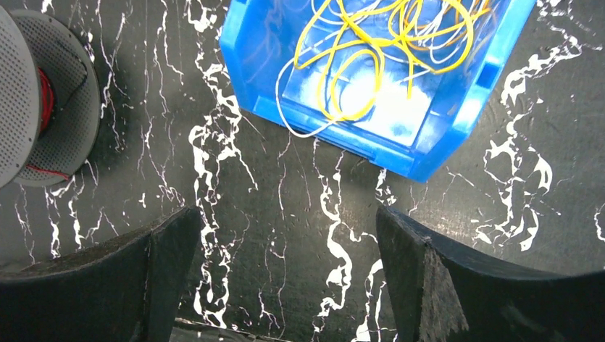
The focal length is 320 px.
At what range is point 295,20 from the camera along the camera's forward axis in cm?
25.4

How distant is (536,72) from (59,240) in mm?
525

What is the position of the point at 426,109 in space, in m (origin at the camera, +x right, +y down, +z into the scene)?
(0.104, -0.052, 0.265)

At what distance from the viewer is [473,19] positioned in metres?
0.190

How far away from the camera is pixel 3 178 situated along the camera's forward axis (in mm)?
296

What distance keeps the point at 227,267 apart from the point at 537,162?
300mm

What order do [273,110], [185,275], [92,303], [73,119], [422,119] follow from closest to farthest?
[92,303] → [185,275] → [273,110] → [422,119] → [73,119]

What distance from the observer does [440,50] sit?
24.0 centimetres

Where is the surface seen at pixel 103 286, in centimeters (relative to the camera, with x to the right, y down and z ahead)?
(-4.9, 2.8, 7.6)

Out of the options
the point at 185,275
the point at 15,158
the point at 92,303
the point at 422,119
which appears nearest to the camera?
the point at 92,303

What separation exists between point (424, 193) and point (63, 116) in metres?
0.395

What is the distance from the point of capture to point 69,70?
34.4 centimetres

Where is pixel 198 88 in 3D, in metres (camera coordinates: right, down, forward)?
(-0.104, -0.083, 0.315)

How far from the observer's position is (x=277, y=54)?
242 mm

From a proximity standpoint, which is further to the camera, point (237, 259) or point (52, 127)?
point (52, 127)

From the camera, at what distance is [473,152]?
0.866 ft

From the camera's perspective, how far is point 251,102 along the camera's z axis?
9.40 inches

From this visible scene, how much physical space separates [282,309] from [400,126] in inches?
8.41

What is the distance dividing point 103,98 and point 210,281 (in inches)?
9.09

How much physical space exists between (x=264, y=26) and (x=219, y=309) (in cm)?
28.3

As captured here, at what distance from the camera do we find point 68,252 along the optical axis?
0.375m

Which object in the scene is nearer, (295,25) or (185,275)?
(185,275)
